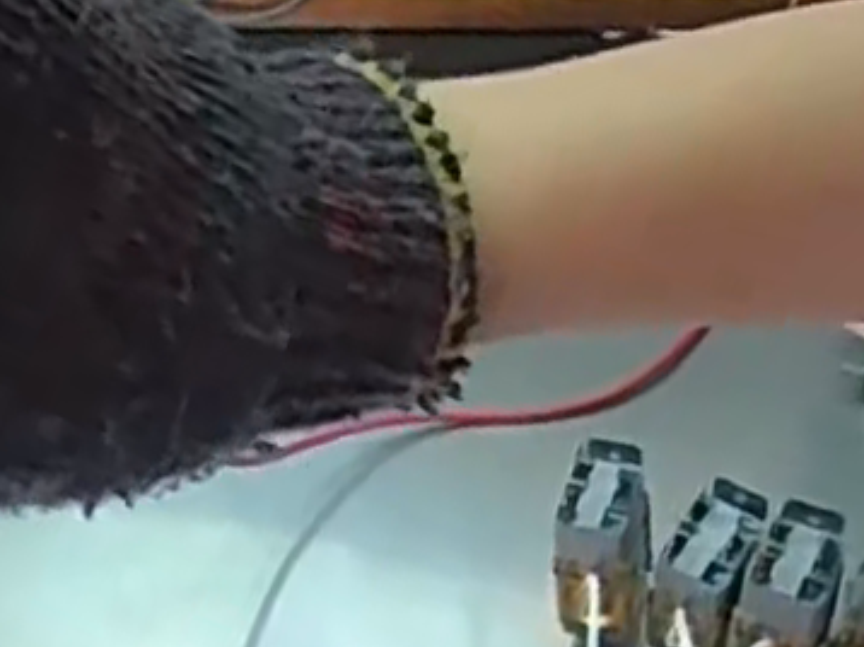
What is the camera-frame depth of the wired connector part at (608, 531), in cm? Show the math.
Edges: (608, 439), (608, 646)
Real span across the view: about 6.5 cm
Span in the image = 646 - 439 = 207 px
Focal length: about 1580 px
Distance = focal length * real span / span in the image = 1580 * 6.5 / 207 = 49.6 cm
